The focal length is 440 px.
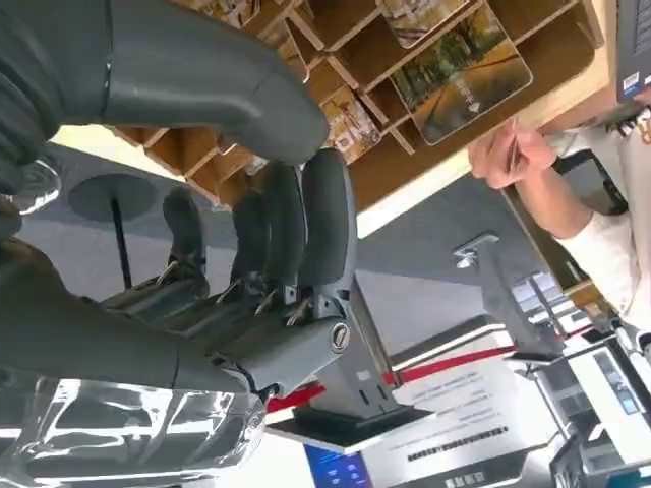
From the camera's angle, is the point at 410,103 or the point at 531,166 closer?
the point at 410,103

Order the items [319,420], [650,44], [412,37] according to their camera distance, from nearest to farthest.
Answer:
1. [412,37]
2. [650,44]
3. [319,420]

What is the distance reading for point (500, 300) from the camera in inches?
132.18

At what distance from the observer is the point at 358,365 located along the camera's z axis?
1.349 metres

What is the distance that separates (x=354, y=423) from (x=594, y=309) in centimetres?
173.5

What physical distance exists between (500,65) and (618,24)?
0.289m

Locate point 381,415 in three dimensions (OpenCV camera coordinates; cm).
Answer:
(16.1, 49.4, 126.1)

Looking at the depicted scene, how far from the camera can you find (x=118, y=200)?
152.6 centimetres

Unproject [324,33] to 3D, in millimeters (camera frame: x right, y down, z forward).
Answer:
(0, -96, 200)

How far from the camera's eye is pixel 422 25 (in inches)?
7.10

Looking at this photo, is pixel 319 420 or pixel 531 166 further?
pixel 319 420

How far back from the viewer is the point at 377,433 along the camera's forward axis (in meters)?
1.163

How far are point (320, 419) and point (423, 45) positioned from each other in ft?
4.061

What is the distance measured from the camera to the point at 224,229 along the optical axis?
1.942m

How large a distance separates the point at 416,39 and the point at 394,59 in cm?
2.6

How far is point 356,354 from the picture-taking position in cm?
137.3

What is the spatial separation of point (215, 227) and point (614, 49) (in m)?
1.650

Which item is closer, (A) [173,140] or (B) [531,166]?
(A) [173,140]

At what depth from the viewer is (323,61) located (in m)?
0.223

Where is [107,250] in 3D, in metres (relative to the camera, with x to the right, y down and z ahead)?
(-0.880, 0.027, 1.752)

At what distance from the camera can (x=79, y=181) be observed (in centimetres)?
138.5

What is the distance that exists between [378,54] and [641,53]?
1.298 feet

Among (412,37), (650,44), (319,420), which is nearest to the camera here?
(412,37)
